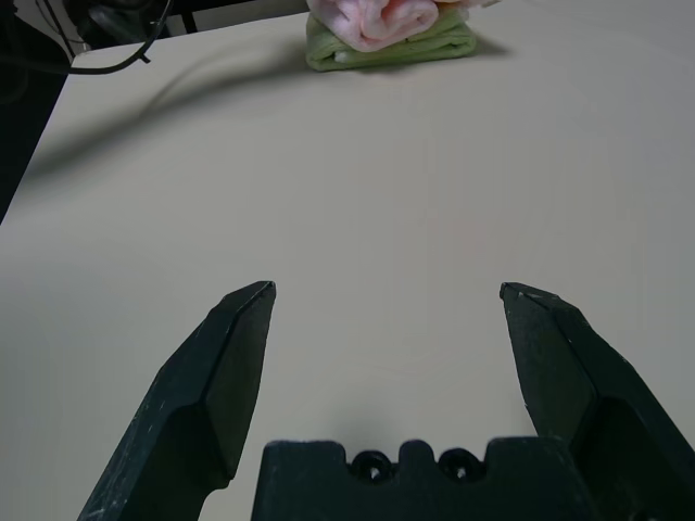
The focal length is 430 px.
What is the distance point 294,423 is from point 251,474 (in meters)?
0.02

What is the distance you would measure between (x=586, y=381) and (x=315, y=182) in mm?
236

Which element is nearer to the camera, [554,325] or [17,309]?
[554,325]

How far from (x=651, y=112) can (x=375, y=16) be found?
0.837 ft

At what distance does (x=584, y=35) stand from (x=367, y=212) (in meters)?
0.40

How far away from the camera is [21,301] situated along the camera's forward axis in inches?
9.18

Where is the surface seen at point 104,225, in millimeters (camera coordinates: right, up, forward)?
(-157, 24, 279)

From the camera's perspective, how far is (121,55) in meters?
0.54

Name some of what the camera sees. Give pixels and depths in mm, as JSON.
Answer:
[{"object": "towel", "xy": [382, 18], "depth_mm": 415}]

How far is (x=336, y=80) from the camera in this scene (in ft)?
1.40

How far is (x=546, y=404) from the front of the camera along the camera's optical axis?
0.310 feet

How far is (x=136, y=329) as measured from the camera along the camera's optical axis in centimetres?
21.2

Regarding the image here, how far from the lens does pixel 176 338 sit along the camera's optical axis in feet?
0.68

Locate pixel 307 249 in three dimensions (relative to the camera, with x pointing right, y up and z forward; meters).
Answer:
(-0.020, 0.007, 0.246)

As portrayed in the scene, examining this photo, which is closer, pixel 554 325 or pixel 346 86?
pixel 554 325

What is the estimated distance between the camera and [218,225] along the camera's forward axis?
0.27 m

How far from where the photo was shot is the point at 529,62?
427mm

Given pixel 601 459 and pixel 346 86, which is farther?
pixel 346 86
